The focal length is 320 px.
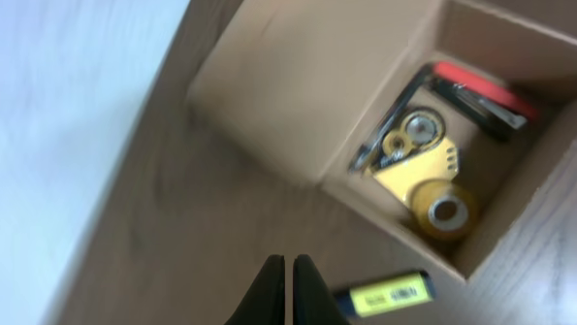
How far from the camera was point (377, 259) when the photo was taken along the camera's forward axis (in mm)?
346

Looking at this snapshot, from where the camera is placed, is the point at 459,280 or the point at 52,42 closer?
the point at 459,280

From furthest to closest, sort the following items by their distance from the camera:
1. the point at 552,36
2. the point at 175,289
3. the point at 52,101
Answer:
1. the point at 175,289
2. the point at 52,101
3. the point at 552,36

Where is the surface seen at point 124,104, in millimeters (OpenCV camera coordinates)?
(-245, -87, 465)

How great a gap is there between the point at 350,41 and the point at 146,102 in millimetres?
346

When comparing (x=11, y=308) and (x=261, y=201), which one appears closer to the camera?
(x=261, y=201)

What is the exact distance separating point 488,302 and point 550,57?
8.95 inches

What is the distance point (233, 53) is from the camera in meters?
0.316

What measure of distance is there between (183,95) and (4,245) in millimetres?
304

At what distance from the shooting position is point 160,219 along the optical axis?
452 millimetres

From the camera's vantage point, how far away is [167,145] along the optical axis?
1.525 ft

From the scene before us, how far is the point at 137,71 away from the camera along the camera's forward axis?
458 millimetres

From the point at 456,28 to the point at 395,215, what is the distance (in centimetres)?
19.3

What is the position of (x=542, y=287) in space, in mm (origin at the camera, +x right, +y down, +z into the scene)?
(237, 117, 293)

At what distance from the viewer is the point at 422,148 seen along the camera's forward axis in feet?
1.066

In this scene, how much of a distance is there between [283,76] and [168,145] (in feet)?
0.808

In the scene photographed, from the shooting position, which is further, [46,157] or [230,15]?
[230,15]

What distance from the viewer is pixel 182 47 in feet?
1.567

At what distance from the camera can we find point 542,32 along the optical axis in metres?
0.226

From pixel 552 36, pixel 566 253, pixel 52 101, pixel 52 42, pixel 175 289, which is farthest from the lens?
pixel 175 289

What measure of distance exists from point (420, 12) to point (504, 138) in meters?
0.154

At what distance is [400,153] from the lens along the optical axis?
1.090 ft

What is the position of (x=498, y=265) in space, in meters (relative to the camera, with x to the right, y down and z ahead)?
(0.206, 0.100, 0.307)
